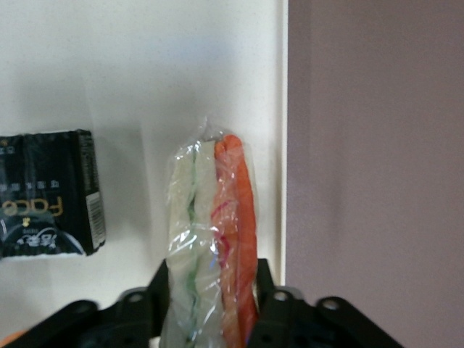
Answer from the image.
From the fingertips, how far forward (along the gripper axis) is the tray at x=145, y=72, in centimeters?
3.7 cm
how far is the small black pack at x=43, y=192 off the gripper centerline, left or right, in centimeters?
Left 9.4 cm
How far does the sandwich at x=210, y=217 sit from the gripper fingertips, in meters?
0.033 m
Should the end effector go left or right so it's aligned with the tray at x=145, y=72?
Left
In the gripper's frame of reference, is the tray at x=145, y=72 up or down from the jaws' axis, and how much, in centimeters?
Up 11.4 cm
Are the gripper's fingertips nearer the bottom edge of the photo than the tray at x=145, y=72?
Yes
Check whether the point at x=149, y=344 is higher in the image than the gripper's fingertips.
No
